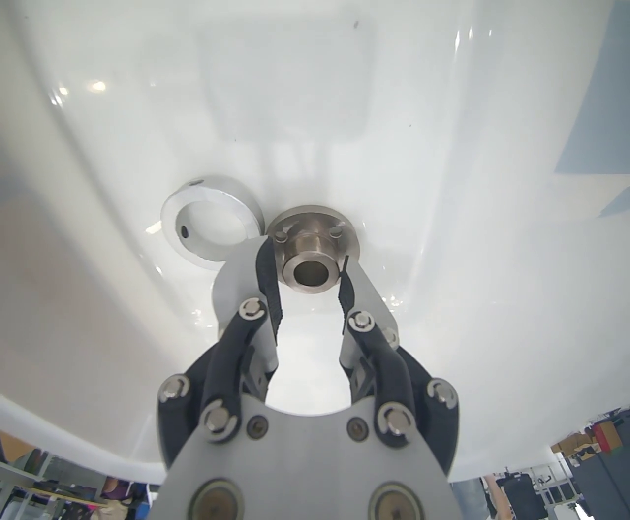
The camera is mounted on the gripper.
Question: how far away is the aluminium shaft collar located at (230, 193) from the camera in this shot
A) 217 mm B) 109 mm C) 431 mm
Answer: B) 109 mm

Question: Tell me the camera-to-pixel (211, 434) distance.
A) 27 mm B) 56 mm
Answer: B) 56 mm

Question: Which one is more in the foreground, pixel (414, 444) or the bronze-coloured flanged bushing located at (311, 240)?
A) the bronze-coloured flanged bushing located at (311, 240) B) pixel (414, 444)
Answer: B) pixel (414, 444)

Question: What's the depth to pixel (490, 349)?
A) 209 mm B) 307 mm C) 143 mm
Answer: A) 209 mm

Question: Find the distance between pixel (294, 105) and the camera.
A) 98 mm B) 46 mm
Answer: A) 98 mm

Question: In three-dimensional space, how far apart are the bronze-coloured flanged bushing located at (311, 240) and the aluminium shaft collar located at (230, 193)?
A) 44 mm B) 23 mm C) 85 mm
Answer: A) 44 mm

